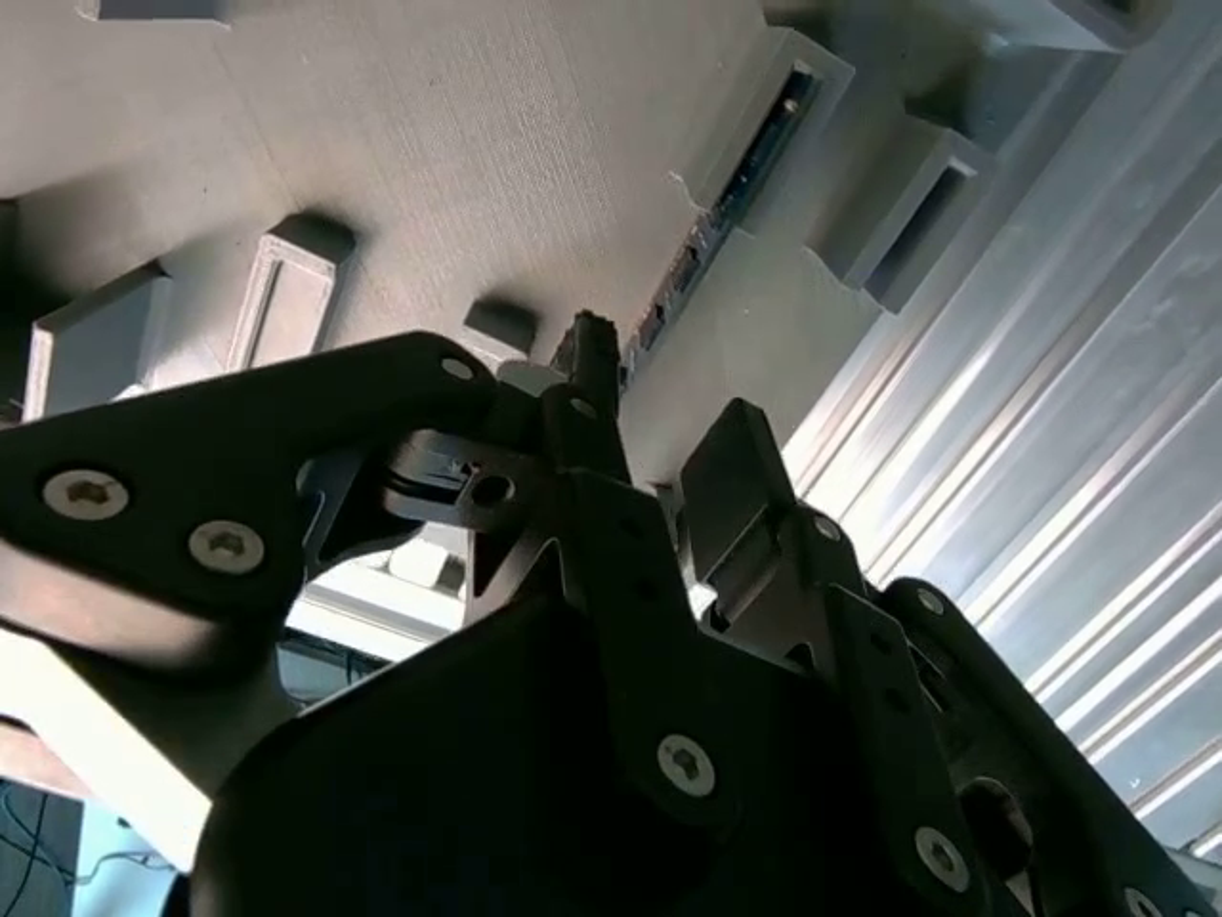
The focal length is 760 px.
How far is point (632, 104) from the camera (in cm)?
16.2
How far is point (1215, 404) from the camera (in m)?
0.201
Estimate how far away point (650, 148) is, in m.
0.166
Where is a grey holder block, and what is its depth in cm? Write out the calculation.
Pixel: (302, 256)
Edges: (247, 287), (331, 310)
Apparent size = sqrt((331 - 247)^2 + (310 - 287)^2) = 87 px
Physical size ≈ 1.9 cm
Depth = focal length * physical size / apparent size = 760 * 1.9 / 87 = 16.6 cm
